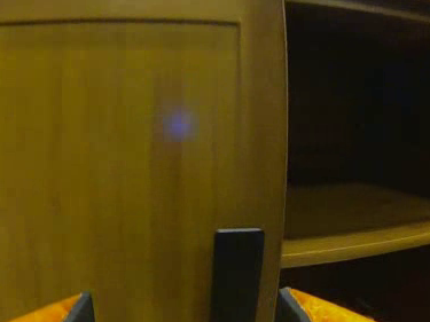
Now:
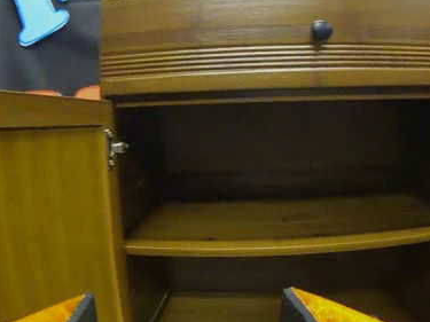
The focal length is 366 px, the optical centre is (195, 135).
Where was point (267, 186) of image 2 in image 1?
hidden
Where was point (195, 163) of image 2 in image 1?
hidden
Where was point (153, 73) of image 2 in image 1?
out of view
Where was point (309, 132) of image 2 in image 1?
hidden
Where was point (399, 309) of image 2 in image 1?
out of view
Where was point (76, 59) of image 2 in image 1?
out of view
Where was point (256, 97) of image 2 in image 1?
out of view
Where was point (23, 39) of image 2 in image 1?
out of view
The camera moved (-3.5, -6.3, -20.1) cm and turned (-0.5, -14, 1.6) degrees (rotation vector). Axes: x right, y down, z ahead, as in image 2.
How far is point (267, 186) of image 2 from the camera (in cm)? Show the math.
Match in image 1: hidden, so can't triangulate
Estimated depth ≈ 75.9 cm
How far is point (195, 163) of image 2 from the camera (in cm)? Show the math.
Match in image 1: hidden, so can't triangulate
Estimated depth ≈ 77.5 cm
